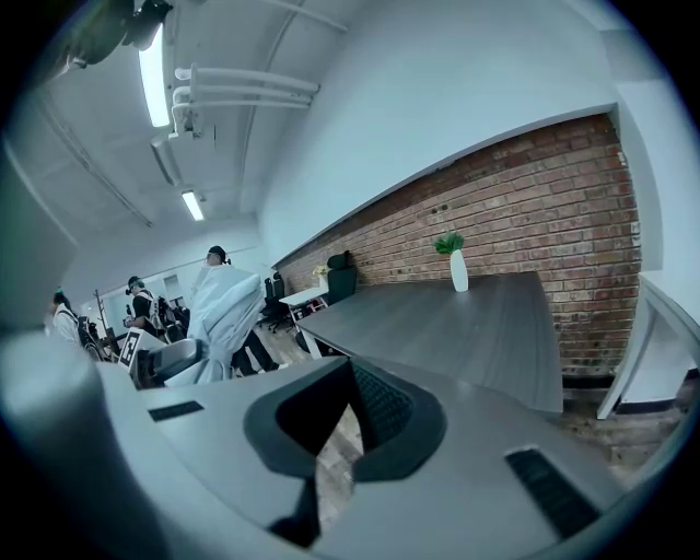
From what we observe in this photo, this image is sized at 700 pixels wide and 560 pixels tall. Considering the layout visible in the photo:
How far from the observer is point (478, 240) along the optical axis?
2.549ft

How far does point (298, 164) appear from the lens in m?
1.745

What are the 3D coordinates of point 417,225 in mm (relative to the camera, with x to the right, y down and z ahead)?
(459, -337, 1053)

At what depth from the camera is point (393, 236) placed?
1.236 m

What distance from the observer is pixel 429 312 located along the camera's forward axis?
64.2cm

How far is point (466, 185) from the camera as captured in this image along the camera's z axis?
0.735 m

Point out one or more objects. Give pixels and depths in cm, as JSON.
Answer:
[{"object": "umbrella", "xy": [224, 311], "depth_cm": 17.8}]

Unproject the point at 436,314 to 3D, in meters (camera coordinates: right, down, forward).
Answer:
(0.346, 0.157, 0.601)

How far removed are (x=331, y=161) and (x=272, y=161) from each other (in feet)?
5.762

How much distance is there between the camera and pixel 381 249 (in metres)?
1.365

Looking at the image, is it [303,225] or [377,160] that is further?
[303,225]

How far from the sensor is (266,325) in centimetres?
372.1

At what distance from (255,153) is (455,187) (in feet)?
9.463

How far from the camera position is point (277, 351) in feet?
7.418

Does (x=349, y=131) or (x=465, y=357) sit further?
(x=349, y=131)

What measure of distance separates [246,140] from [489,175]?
2.826m

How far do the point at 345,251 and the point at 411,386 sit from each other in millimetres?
1550

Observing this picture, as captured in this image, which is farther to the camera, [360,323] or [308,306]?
[308,306]
